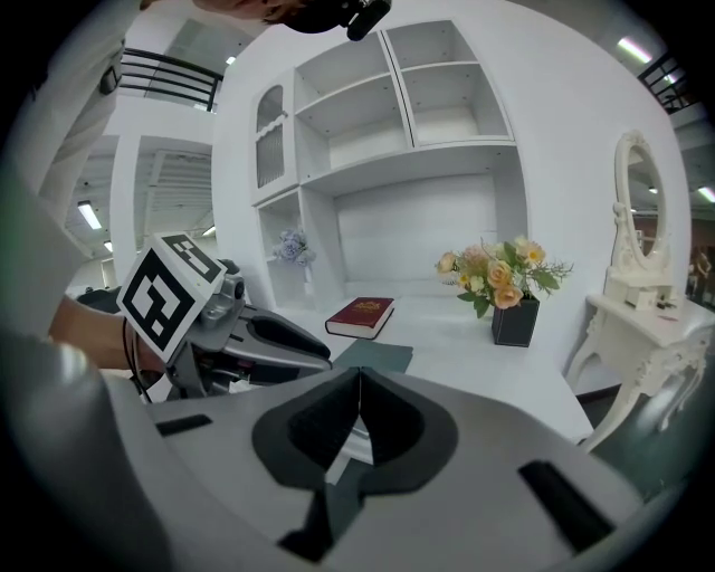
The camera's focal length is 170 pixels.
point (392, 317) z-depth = 0.569m.
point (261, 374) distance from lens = 0.120m.
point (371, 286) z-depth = 0.800m.
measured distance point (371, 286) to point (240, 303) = 0.669m.
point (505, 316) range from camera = 0.313m.
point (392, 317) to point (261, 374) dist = 0.490m.
